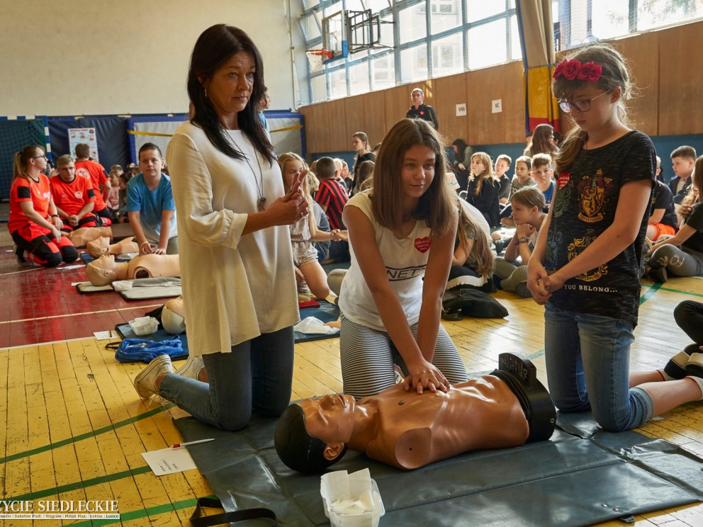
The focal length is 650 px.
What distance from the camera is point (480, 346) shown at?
4.10 m

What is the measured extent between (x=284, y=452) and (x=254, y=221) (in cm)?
89

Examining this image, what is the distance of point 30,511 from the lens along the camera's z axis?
7.37ft

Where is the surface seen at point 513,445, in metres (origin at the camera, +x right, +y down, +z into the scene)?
(0.63, 0.71, 2.51)

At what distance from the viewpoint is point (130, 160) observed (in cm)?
1762

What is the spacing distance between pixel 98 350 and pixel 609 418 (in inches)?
128

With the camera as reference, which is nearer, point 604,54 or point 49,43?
point 604,54

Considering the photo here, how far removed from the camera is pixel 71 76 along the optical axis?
56.2 feet

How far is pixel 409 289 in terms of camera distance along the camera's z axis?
113 inches

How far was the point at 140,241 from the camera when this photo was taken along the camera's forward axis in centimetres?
628

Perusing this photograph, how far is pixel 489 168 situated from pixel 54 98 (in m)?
13.7

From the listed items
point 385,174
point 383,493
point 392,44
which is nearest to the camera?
point 383,493

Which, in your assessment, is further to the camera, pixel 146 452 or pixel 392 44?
pixel 392 44

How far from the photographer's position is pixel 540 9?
9.90 metres

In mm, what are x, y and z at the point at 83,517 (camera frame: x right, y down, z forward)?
(-911, 865, 2204)

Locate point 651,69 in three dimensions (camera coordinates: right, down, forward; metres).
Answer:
(4.13, -2.66, 8.94)

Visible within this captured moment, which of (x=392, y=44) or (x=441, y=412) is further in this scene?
(x=392, y=44)

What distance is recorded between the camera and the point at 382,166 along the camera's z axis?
103 inches

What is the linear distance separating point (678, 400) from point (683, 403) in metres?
0.10

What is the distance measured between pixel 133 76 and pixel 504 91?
425 inches

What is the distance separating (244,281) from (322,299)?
3085 mm

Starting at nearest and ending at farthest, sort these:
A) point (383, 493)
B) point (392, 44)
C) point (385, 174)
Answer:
point (383, 493)
point (385, 174)
point (392, 44)

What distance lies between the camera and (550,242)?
9.06 feet
